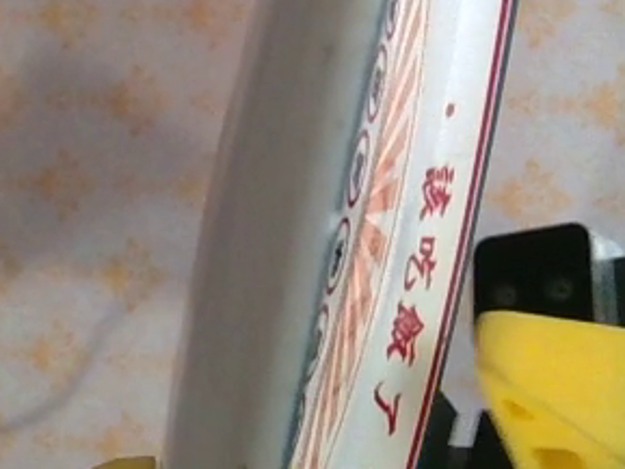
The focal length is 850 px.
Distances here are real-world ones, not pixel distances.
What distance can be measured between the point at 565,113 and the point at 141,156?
32.7cm

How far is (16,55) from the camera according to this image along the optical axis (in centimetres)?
68.7

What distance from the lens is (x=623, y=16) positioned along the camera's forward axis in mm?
652

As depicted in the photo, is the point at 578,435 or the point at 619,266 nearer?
the point at 578,435

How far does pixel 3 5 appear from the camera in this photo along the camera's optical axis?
0.686 metres

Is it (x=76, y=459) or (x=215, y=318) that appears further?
(x=76, y=459)

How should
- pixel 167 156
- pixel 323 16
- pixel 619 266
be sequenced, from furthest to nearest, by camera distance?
pixel 167 156, pixel 619 266, pixel 323 16

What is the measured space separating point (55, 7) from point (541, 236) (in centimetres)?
52.7

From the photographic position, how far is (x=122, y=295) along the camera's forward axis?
0.689 metres

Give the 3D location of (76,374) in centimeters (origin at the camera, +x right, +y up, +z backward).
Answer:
(-19.6, -11.7, -69.5)

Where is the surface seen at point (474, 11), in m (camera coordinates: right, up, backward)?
(0.032, 0.045, -0.176)

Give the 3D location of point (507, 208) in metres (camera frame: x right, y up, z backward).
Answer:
(0.143, 0.020, -0.664)

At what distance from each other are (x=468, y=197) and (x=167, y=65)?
518 mm

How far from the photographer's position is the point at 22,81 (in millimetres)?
688

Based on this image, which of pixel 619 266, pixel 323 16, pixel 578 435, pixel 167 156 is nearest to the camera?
pixel 323 16

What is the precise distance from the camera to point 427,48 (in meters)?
0.162

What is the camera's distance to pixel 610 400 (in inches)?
7.14

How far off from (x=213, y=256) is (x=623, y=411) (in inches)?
5.51

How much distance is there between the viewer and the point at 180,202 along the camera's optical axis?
2.239 feet

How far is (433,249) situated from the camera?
0.631ft

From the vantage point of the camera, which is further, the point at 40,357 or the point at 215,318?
the point at 40,357

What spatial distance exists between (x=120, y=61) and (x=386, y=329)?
555mm

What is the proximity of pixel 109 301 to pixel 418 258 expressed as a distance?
0.540 m
